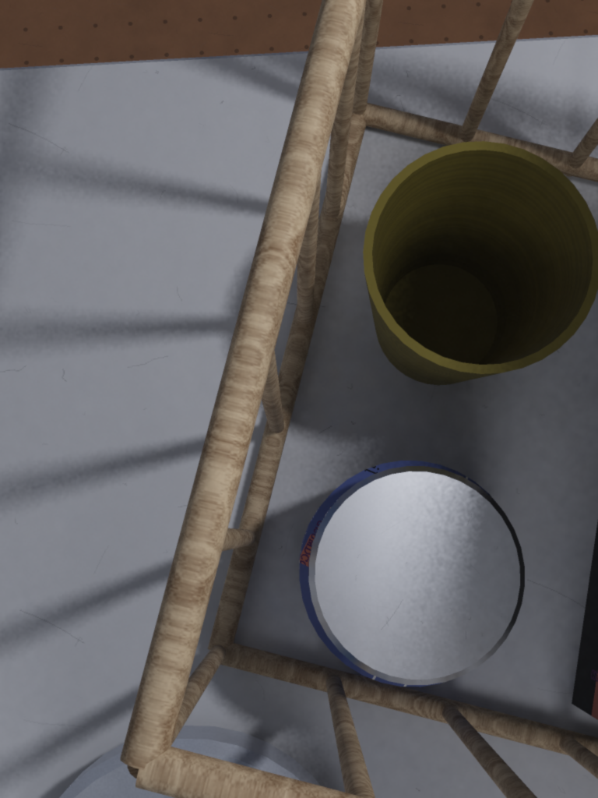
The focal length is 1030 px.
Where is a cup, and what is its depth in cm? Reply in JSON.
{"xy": [478, 263], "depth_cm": 42.9}
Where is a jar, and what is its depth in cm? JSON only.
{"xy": [411, 573], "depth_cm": 33.6}
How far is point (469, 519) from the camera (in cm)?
33.8
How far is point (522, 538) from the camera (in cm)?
43.1
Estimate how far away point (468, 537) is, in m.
0.337
